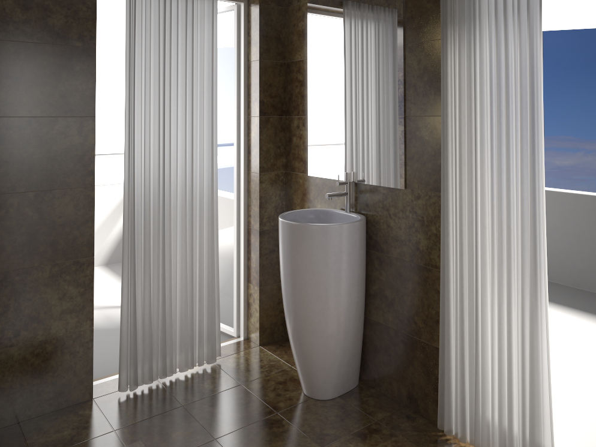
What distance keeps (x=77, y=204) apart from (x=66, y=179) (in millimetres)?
142

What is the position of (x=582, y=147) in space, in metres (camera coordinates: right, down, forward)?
(8.11, -2.12, 14.70)

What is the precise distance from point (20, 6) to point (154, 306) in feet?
5.48

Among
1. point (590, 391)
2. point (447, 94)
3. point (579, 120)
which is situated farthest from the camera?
point (579, 120)

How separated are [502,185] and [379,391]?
4.44ft

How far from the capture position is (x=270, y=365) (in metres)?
3.24

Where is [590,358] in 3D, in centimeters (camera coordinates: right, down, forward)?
(176, 78, 338)

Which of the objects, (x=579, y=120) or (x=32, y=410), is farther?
(x=579, y=120)

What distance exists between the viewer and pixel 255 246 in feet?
11.2

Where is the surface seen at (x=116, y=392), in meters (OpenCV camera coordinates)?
(-0.94, 0.85, 2.96)

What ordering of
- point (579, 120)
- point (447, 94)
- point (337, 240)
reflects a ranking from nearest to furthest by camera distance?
point (447, 94) → point (337, 240) → point (579, 120)

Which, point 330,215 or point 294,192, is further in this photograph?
point 294,192

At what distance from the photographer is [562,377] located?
10.4 ft

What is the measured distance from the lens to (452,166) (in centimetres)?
235

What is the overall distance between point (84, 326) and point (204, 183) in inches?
36.8

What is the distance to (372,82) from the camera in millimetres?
2656

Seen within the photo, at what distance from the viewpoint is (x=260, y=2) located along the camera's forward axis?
3.06m

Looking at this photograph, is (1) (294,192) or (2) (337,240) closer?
(2) (337,240)

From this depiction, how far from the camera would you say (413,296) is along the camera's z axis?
2670mm

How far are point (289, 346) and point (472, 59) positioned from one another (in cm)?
212

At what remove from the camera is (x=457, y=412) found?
2504mm

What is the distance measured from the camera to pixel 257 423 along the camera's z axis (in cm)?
269

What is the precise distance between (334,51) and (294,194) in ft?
3.14
